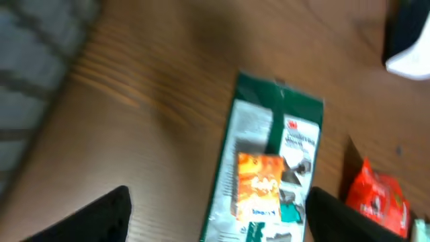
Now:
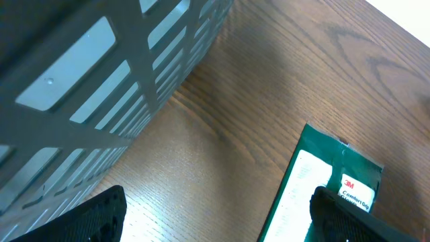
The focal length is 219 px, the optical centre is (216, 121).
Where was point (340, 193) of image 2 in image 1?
[284, 136]
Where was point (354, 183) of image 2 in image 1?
[297, 123]
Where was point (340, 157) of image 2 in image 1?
[280, 100]
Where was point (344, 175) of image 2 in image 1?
[286, 116]
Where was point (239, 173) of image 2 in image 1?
[173, 141]
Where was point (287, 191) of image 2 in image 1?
[229, 148]
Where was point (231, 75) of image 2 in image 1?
[140, 33]
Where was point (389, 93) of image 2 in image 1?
[321, 22]
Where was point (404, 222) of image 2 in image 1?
[350, 148]
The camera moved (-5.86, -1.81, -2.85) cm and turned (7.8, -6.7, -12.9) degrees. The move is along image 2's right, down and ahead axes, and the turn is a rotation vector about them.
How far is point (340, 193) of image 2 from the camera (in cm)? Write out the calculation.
Same point in image 1: (284, 136)
Lens distortion: small
Corrected for the turn = (284, 136) rotated by (-7.8, 6.7, 12.9) degrees = (306, 187)
Disparity in x = 306 - 340 = -34 px
Pixels from centre = 306 - 216 = 90 px
Depth = (focal length * move right - pixels from centre * move ahead) / disparity = (219 * (-5.86) - 90 * (-2.85)) / (-34) = (-1283.34 - (-256.5)) / (-34) = -1026.84 / (-34) = 30.2 cm
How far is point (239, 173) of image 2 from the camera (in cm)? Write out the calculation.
Same point in image 1: (173, 141)
Lens distortion: small
Corrected for the turn = (173, 141) rotated by (-7.8, 6.7, 12.9) degrees = (192, 163)
Disparity in x = 192 - 239 = -47 px
Pixels from centre = 192 - 216 = -24 px
Depth = (focal length * move right - pixels from centre * move ahead) / disparity = (219 * (-5.86) - (-24) * (-2.85)) / (-47) = (-1283.34 - 68.4) / (-47) = -1351.74 / (-47) = 28.8 cm
